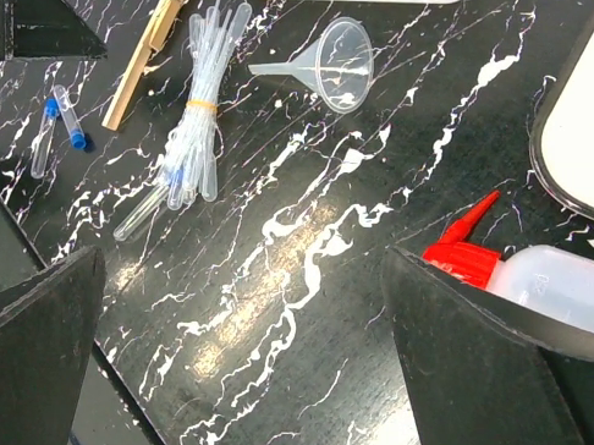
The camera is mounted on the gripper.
Q1. If someone meant to list the wooden stick at (153, 39) and the squeeze bottle at (568, 287) from left to right but mistakenly went right to left, which would they name first, the wooden stick at (153, 39) or the squeeze bottle at (568, 287)?
(A) the squeeze bottle
(B) the wooden stick
A1. A

Q2. If only the right half of the picture were blacked out, would the strawberry-print tray at (582, 133) be mostly blacked out too?
(A) yes
(B) no
A2. A

Q3. Which direction, right or left, would the funnel at (335, 66) need to go to end up on the other side of the wooden stick at (153, 39) as seen by the camera?
(A) right
(B) left
A3. B

Q4. Laying a cloth over one half of the frame, left or right, which half leaves the part of the strawberry-print tray at (582, 133) covered?
(A) right
(B) left
A4. A

Q5. Exchanging the squeeze bottle at (568, 287) with the funnel at (335, 66), does the funnel at (335, 66) travel toward the image's left or right side?
(A) right
(B) left
A5. A

Q6. Scanning this photo from top to bottom, which of the funnel at (335, 66) or the squeeze bottle at (568, 287) do you reach last?
(A) the funnel
(B) the squeeze bottle
A6. B

